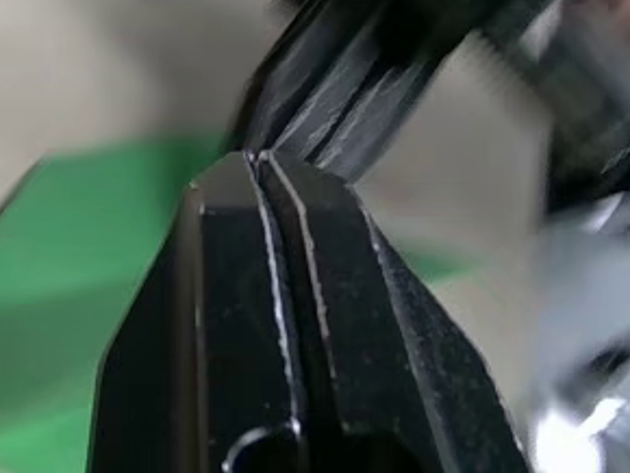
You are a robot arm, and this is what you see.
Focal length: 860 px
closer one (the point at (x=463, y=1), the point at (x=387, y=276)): point at (x=387, y=276)
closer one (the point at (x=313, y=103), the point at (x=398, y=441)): point at (x=398, y=441)
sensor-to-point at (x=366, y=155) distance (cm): 20
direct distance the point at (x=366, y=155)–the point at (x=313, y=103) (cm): 2
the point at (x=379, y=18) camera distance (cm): 19
